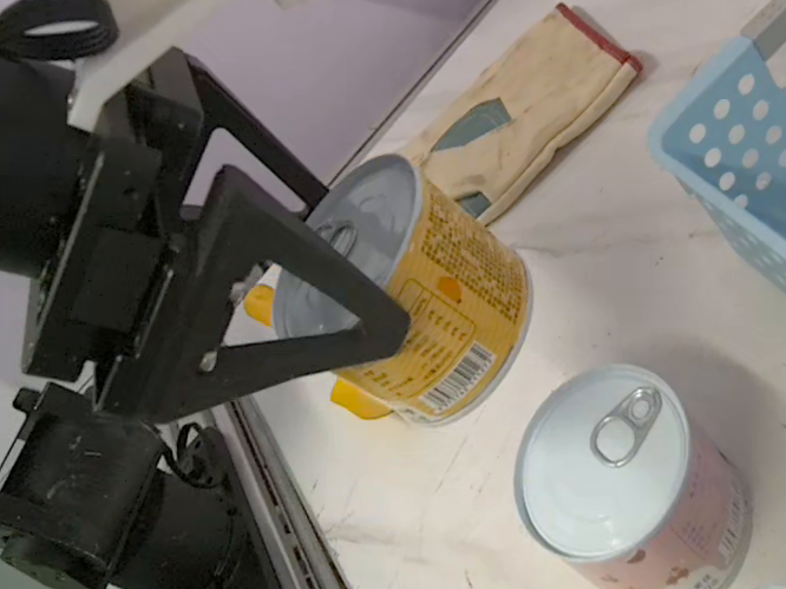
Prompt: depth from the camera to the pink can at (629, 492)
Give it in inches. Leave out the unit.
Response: 11.4

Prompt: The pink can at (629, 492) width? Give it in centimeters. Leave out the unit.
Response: 6.5

